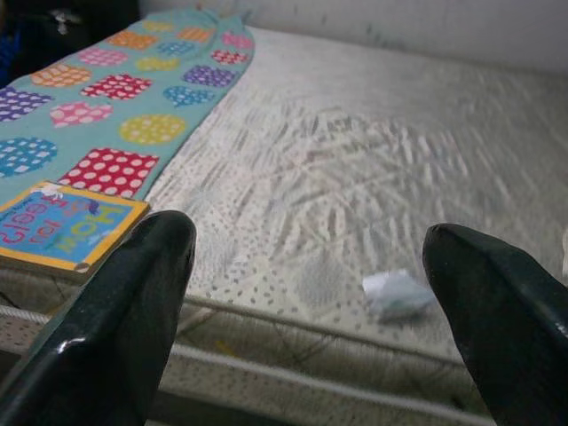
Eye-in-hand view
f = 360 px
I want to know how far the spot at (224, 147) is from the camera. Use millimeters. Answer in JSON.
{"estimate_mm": 733}
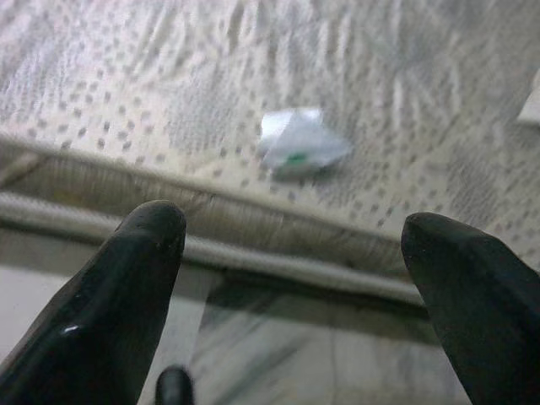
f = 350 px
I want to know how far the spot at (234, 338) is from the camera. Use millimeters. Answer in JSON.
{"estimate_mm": 696}
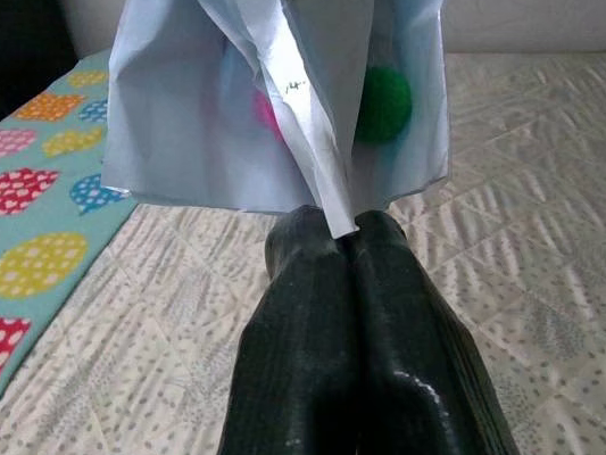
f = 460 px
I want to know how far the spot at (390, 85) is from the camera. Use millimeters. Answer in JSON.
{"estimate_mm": 118}
